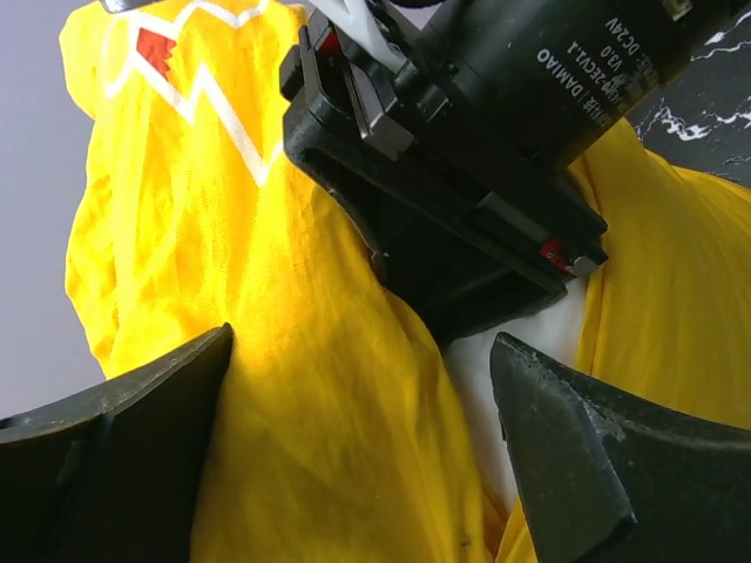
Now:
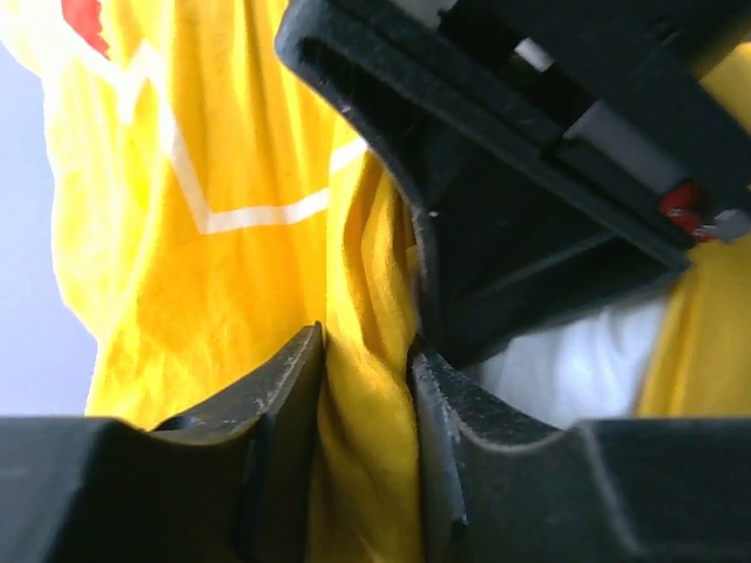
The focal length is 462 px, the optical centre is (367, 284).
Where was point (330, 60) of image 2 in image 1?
moved
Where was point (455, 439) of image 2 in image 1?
on the gripper
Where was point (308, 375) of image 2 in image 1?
on the gripper
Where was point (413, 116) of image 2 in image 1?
moved
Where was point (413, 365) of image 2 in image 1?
on the gripper
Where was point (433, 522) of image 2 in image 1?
on the gripper
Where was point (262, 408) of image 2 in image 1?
on the gripper
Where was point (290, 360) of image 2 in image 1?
on the gripper
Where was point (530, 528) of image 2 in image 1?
on the gripper
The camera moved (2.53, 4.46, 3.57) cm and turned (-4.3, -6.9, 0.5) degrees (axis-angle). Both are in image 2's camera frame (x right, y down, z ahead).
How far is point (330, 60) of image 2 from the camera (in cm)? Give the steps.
Match in image 1: it moved, so can't triangulate
Estimated depth: about 6.9 cm
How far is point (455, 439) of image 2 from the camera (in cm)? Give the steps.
Match in image 1: it moves with the camera, so can't triangulate
Estimated depth: about 7.3 cm
